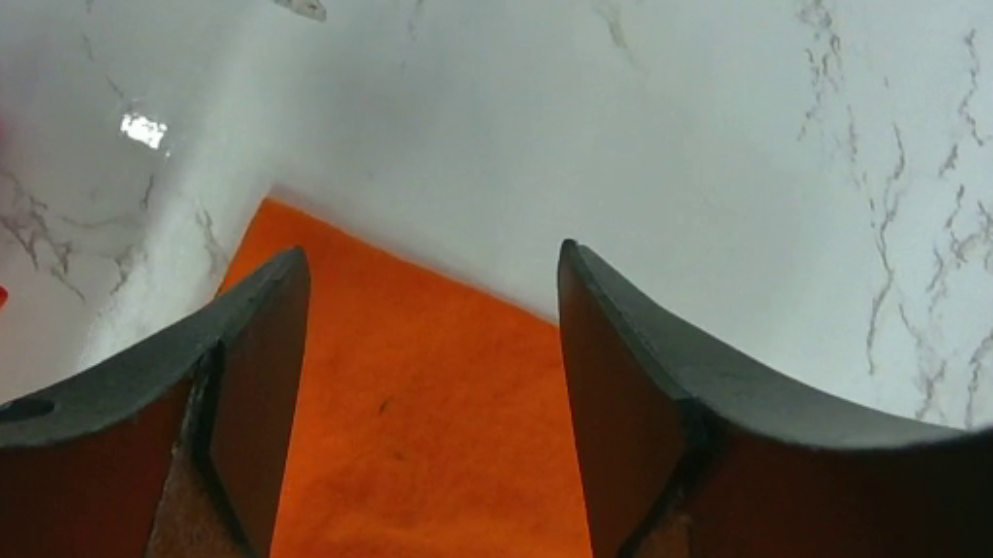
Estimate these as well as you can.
Input: Give the depth of the orange fabric at 434,520 relative to the camera.
Options: 0.55 m | 0.28 m | 0.39 m | 0.20 m
Output: 0.20 m
